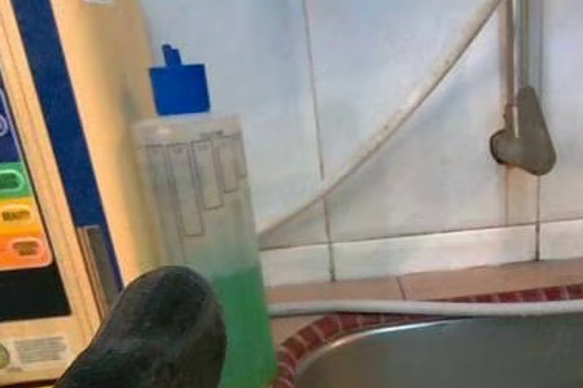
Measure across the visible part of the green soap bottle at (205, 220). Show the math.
True span ≈ 5.4 cm
Edge pixels: (157, 228), (252, 214)
Span in pixels = √((252 − 157)² + (228 − 214)²) = 96 px
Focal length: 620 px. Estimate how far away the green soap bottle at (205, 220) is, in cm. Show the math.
Distance = focal length × true span / span in pixels = 620 × 5.4 / 96 = 34.9 cm
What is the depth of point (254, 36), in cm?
49.4
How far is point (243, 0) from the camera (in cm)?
48.5
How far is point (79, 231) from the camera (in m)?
0.35
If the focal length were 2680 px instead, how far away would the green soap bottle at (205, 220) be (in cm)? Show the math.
Distance = focal length × true span / span in pixels = 2680 × 5.4 / 96 = 150.8 cm
